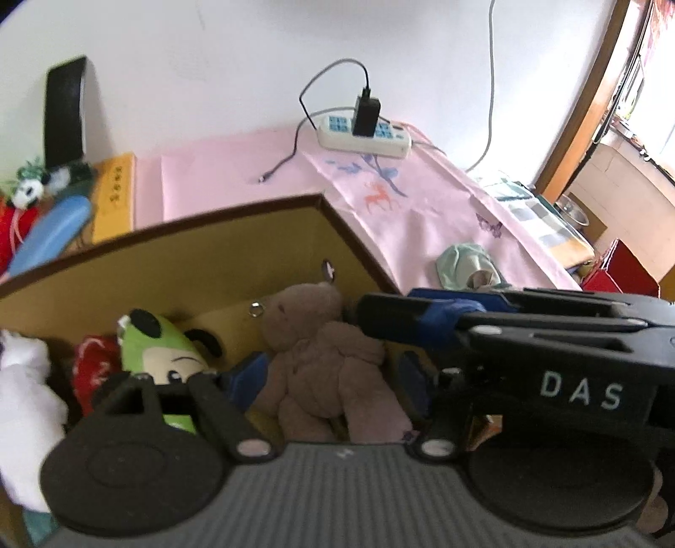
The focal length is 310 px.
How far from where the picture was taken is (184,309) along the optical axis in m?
0.244

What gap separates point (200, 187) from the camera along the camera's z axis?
386 millimetres

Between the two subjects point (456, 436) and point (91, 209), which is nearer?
point (456, 436)

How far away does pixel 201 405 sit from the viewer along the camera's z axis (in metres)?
0.076

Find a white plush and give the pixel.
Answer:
(20, 379)

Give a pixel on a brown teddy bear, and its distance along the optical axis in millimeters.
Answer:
(320, 358), 212 millimeters

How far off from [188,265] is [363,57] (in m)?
0.519

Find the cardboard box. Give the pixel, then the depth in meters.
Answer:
[177,261], 0.208 meters

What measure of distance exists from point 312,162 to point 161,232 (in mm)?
333

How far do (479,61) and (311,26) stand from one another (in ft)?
1.529

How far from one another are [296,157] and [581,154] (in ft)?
5.068

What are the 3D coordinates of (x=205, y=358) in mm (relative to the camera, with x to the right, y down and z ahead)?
(-120, 66, 241)

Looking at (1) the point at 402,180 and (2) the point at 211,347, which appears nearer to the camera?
(2) the point at 211,347

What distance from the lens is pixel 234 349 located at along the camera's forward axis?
253 mm

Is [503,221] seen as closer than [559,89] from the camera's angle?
Yes

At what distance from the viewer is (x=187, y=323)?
0.254m

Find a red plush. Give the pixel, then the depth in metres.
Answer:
(93,362), 0.166 metres

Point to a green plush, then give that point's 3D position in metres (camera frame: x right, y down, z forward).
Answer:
[155,350], at (-0.124, 0.046, 0.172)

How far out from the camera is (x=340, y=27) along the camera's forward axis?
1.382ft

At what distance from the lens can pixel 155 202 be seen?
34.8 centimetres

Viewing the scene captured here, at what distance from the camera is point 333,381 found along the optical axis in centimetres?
20.2

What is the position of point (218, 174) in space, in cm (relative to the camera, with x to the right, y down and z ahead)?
(-18.8, -15.3, 41.2)
